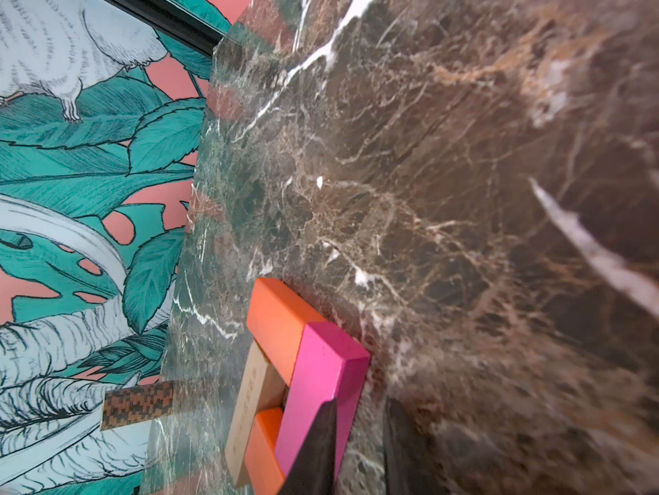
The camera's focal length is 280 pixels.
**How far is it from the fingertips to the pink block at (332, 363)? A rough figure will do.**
2 centimetres

